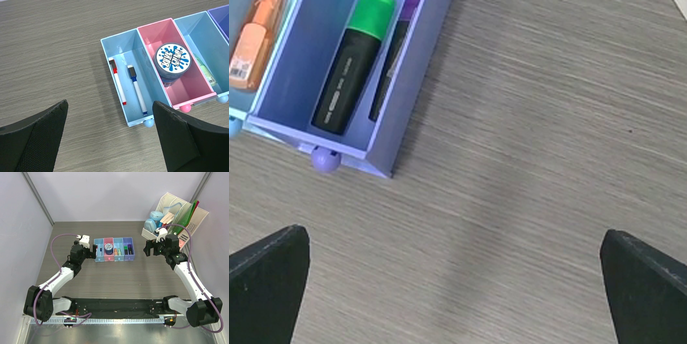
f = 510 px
Query: gripper to the orange highlighter @ (251,35): go left or go right?
Result: Left.
Query: The green highlighter @ (355,58) sits on which side of the fingers, left or right?
Result: Left.
Query: If the hand keeps moving straight where it points, how far until the fingertips are level with the orange highlighter @ (251,35)? Give it in millimeters.
Result: About 230 millimeters.
Query: Question for the scene: gripper goes 100 millimeters ahead in its facing direction — is the green highlighter @ (355,58) still beyond it?
Result: Yes.
